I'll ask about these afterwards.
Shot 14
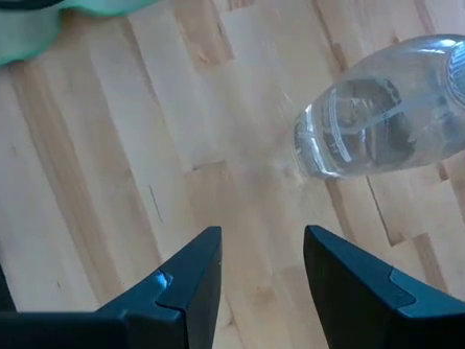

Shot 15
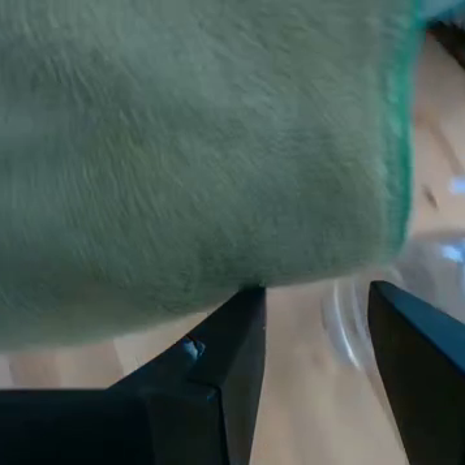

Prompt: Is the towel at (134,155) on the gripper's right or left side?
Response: left

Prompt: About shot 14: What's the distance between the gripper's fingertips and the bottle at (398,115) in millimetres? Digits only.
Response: 116

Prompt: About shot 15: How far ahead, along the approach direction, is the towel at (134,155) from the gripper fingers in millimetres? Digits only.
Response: 8

